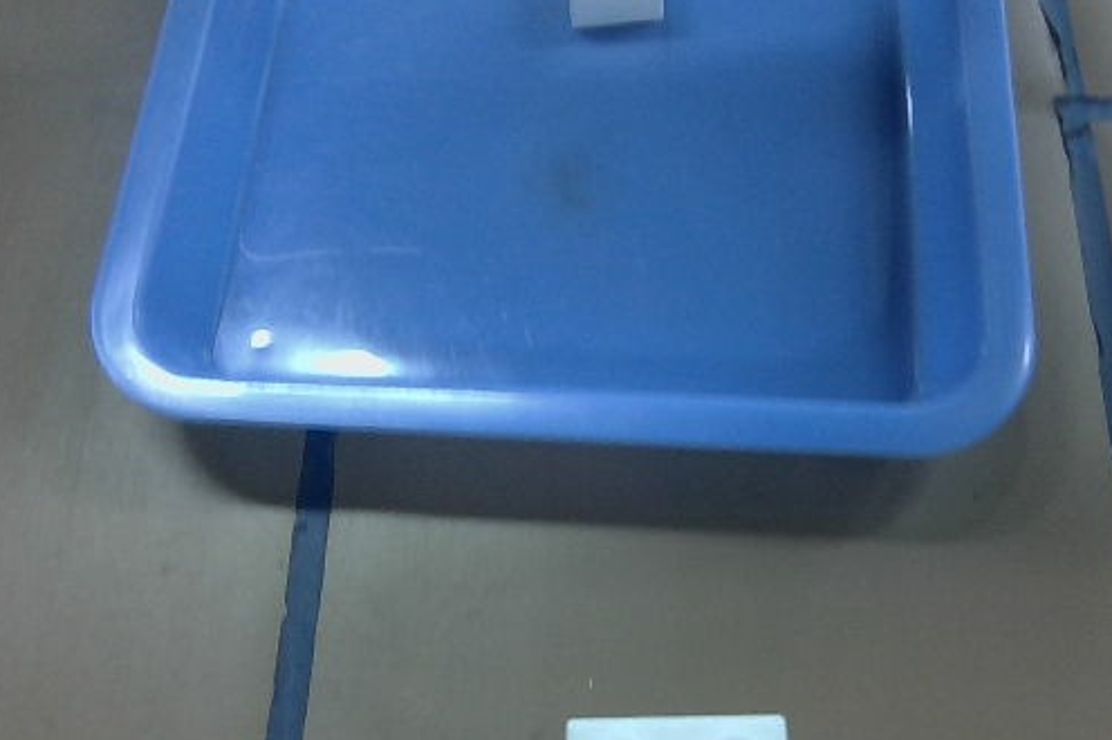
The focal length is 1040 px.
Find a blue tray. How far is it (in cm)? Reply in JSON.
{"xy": [420, 207], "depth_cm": 34.1}
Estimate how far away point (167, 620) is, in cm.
29.6
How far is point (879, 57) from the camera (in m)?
0.357
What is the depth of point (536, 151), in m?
0.348
